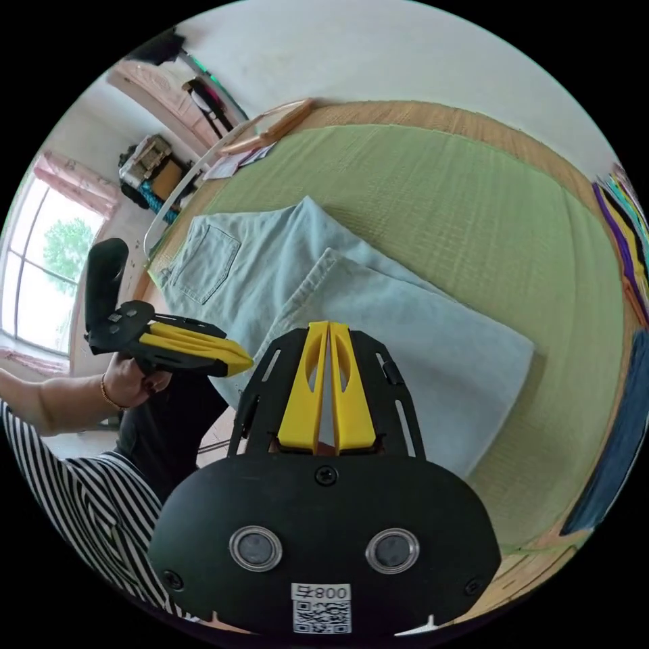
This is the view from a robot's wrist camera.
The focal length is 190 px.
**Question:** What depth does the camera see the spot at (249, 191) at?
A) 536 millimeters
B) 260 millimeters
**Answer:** A) 536 millimeters

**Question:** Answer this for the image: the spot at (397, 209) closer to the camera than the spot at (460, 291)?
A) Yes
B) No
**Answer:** B) No

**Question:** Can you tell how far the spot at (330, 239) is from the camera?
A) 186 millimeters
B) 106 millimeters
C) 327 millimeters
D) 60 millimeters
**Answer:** C) 327 millimeters

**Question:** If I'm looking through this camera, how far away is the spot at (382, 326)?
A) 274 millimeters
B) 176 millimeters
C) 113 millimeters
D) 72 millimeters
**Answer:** A) 274 millimeters

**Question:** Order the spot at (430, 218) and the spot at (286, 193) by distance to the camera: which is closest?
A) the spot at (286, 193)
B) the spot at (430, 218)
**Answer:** B) the spot at (430, 218)

